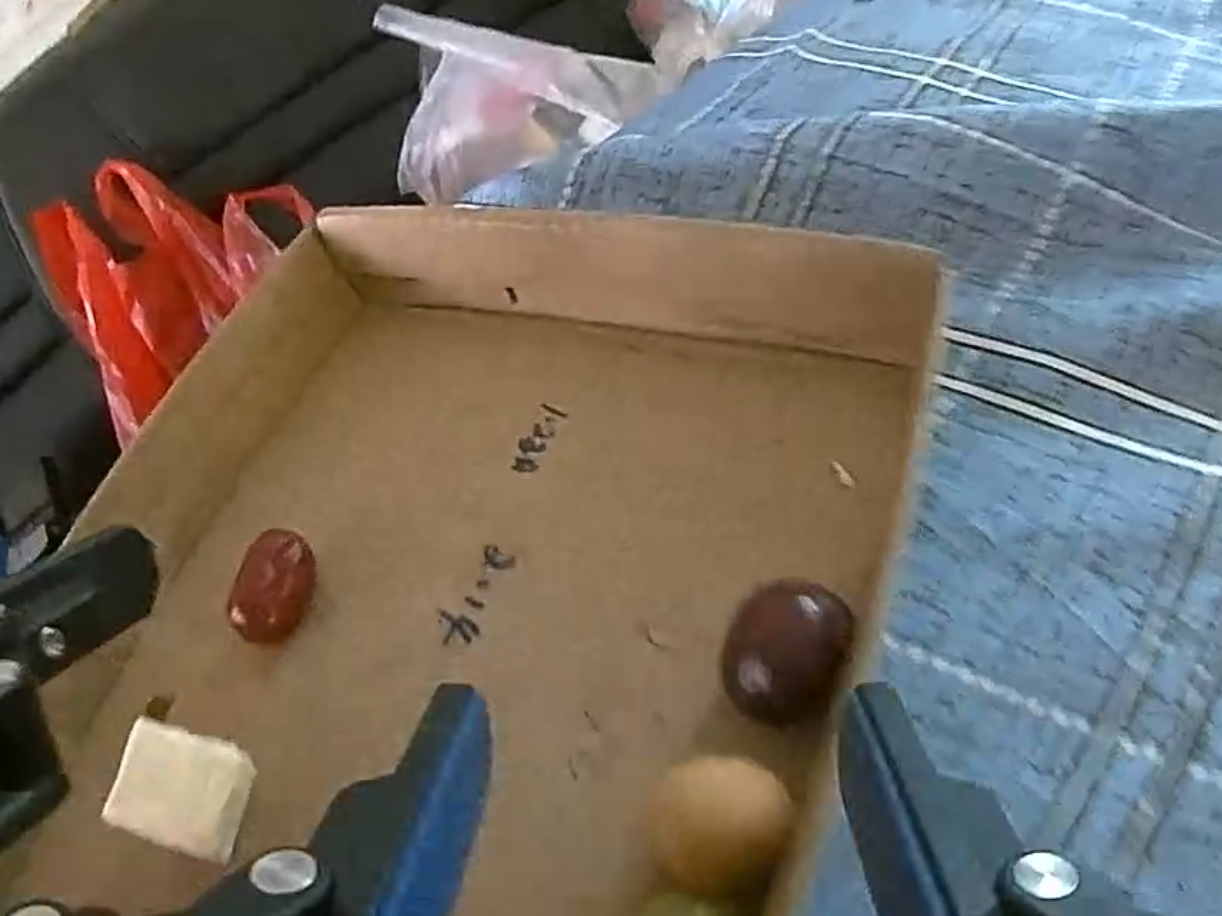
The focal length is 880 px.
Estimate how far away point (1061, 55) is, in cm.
28.0
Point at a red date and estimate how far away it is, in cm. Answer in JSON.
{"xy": [274, 586], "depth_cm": 20.4}
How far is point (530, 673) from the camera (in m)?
0.190
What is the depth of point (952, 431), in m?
0.205
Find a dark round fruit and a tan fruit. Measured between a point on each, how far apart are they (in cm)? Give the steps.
Dark round fruit: pixel (789, 650), depth ~ 16.0 cm
Tan fruit: pixel (717, 822), depth ~ 14.1 cm
Difference in the image plane ~ 3.0 cm
Depth difference = 16.0 - 14.1 = 1.9 cm
Straight-line distance = sqrt(difference in the image plane**2 + depth difference**2) = sqrt(3.0**2 + 1.9**2) = 3.6 cm
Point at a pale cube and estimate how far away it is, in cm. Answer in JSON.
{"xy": [178, 789], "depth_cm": 16.4}
